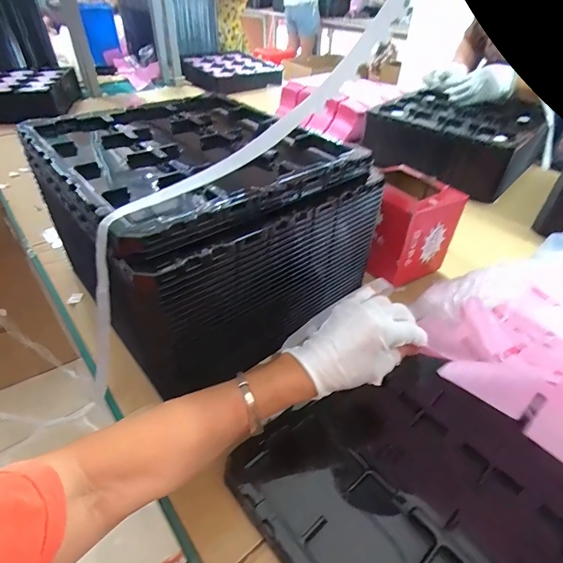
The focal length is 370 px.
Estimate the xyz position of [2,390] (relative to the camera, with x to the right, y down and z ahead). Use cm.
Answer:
(-98.6, 38.5, 130.6)

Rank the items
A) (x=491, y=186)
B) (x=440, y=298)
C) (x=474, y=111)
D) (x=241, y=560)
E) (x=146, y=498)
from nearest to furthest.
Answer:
(x=146, y=498)
(x=241, y=560)
(x=440, y=298)
(x=491, y=186)
(x=474, y=111)

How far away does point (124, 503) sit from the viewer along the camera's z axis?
293mm

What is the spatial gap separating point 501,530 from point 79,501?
421 mm

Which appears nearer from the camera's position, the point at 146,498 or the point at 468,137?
the point at 146,498

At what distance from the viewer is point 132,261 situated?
0.33 metres

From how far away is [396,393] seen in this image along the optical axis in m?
0.47

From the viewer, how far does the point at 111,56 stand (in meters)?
1.60

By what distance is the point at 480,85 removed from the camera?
936mm

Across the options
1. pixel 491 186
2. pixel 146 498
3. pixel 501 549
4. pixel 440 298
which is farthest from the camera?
pixel 491 186

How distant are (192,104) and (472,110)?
0.72m

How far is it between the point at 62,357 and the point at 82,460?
4.240 feet

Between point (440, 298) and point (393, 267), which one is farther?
point (393, 267)

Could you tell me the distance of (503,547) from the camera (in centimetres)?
39.5

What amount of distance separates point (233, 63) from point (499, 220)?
3.926ft

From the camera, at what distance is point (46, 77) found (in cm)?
125.4

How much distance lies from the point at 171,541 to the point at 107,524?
2.773 ft

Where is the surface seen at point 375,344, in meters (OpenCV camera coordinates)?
(0.088, 0.059, 0.347)

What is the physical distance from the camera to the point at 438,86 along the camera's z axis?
1.02m

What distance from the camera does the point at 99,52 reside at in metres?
1.70

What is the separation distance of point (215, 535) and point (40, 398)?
1.35 m

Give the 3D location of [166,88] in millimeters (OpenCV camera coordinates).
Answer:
(-448, -754, 1447)

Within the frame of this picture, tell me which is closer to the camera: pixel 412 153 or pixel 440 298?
pixel 440 298
